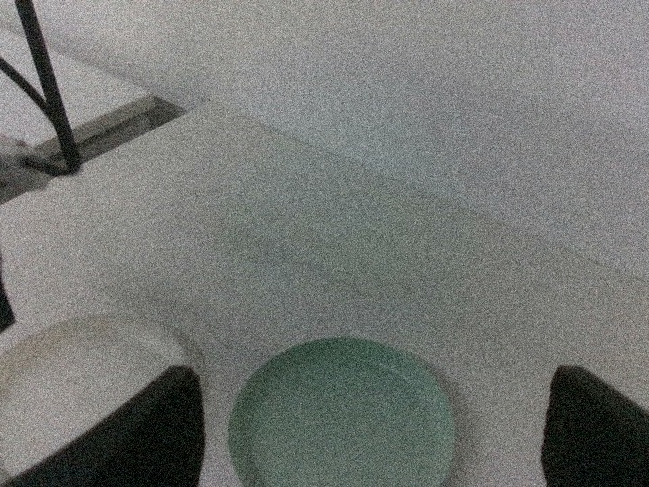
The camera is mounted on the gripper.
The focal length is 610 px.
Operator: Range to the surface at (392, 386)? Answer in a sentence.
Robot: Looking through the camera, the surface at (392, 386) is about 55.1 centimeters away.
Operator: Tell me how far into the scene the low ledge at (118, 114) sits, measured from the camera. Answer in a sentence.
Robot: By my estimate, the low ledge at (118, 114) is 99.1 centimeters from the camera.
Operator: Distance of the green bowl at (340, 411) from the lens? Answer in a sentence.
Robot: From the viewpoint of this photo, the green bowl at (340, 411) is 53.1 centimeters away.
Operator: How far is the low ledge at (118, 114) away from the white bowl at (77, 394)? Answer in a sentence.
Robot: The low ledge at (118, 114) and the white bowl at (77, 394) sit about 56.4 centimeters from each other.
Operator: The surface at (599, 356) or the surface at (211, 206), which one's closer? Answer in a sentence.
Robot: Measured from the camera, the closer of the surface at (211, 206) and the surface at (599, 356) is the surface at (599, 356).
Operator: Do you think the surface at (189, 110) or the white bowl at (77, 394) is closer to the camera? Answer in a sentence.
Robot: The surface at (189, 110) and the white bowl at (77, 394) differ in depth, and the closer of them is the white bowl at (77, 394).
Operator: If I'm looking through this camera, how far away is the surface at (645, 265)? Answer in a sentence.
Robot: The estimated depth of the surface at (645, 265) from the camera is 66.1 centimeters.
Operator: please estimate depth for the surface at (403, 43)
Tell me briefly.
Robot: The surface at (403, 43) sits 70.9 centimeters from the camera.
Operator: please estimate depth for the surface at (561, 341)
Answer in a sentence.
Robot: From the lens, the surface at (561, 341) is about 60.1 centimeters away.
